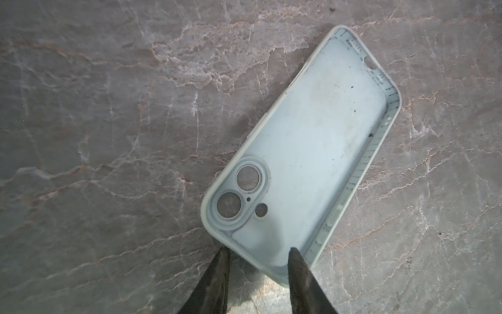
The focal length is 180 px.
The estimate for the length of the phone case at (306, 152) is 16.4 cm.
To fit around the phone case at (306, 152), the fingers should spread 8.3 cm.
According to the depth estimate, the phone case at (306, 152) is 11.7 cm from the camera.
